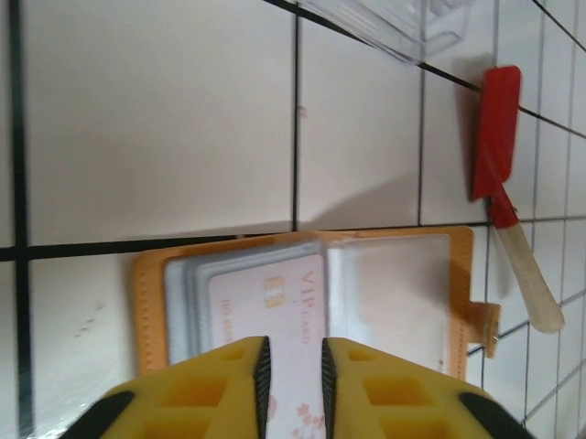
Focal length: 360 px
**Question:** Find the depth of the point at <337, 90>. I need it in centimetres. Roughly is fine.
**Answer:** About 18 centimetres

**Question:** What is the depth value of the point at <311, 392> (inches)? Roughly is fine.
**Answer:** About 6 inches

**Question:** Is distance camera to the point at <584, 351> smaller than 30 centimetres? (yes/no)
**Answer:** No

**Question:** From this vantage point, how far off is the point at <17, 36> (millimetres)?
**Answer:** About 99 millimetres

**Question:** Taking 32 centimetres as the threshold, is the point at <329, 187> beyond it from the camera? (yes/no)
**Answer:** No

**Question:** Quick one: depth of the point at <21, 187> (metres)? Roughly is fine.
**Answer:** About 0.10 metres

